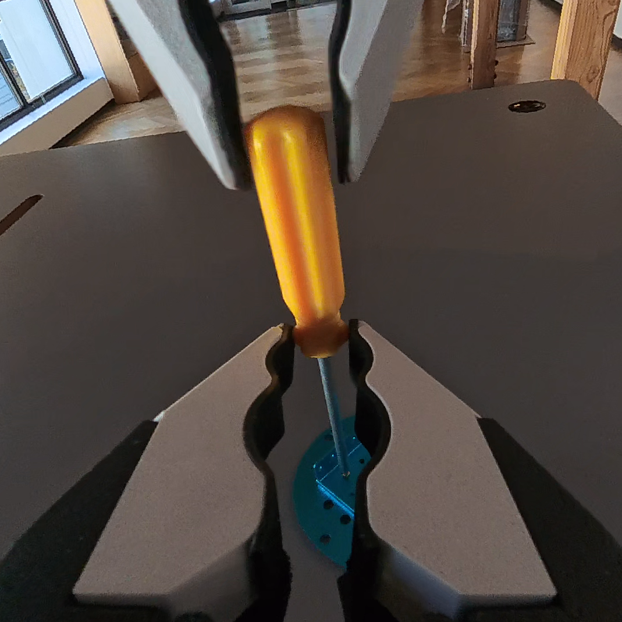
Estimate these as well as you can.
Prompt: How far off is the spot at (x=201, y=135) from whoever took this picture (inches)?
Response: 4.1 inches

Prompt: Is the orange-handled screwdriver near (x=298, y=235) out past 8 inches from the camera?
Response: no

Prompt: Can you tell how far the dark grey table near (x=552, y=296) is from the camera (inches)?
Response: 10.6 inches

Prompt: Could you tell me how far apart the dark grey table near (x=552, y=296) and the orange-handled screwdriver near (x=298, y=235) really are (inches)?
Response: 8.3 inches

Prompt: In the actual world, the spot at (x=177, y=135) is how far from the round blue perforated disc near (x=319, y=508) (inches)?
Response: 22.0 inches

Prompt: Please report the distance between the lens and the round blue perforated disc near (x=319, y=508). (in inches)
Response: 7.3 inches

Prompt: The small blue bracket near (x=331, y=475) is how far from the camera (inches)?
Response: 7.7 inches

